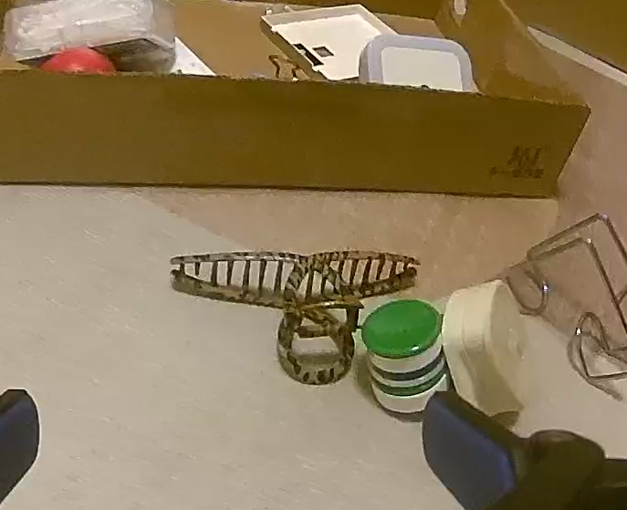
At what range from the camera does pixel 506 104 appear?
321mm

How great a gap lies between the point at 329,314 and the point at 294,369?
0.03m

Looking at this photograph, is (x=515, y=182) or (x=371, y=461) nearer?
(x=371, y=461)

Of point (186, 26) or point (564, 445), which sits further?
point (186, 26)

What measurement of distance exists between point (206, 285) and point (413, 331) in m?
0.09

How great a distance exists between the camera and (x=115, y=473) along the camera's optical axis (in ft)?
0.71

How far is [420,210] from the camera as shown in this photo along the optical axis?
0.35m

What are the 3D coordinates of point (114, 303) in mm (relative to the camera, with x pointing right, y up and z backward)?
(-80, -20, -268)

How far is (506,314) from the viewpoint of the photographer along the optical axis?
0.26 meters

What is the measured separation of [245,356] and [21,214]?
0.12m

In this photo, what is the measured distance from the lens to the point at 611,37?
1.733ft

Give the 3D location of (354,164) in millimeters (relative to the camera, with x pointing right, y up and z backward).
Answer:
(20, 44, -332)

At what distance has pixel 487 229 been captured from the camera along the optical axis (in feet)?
1.15

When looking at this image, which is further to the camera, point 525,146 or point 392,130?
point 525,146

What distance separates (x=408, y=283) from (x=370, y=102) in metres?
0.08

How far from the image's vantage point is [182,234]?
0.30 metres

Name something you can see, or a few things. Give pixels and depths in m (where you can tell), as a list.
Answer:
- blue-rimmed container (415, 63): 0.356 m
- cream case (484, 346): 0.242 m
- clear plastic case (91, 22)
- wire rack (589, 296)
- shallow cardboard box (251, 131): 0.305 m
- white card (324, 33): 0.457 m

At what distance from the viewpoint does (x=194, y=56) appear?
0.38 meters
